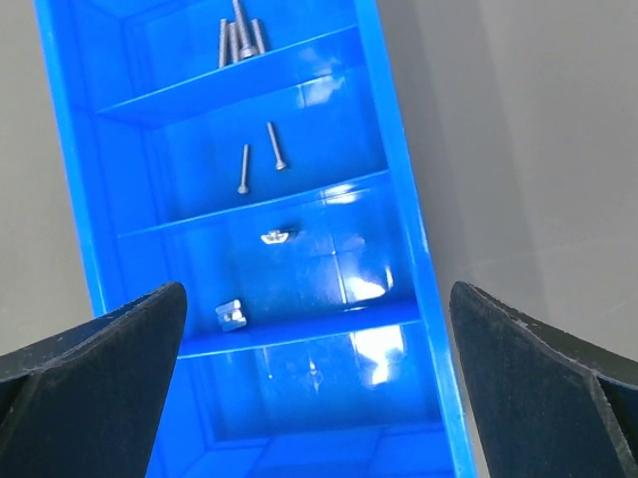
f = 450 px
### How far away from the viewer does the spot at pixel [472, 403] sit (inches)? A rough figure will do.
5 in

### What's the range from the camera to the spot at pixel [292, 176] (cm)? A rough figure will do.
31 cm

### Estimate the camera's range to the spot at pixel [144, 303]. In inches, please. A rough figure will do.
5 in

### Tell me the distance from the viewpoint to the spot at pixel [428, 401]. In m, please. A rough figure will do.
0.30 m

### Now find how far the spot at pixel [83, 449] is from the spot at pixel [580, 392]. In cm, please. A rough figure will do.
9 cm

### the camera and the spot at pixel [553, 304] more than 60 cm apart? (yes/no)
no

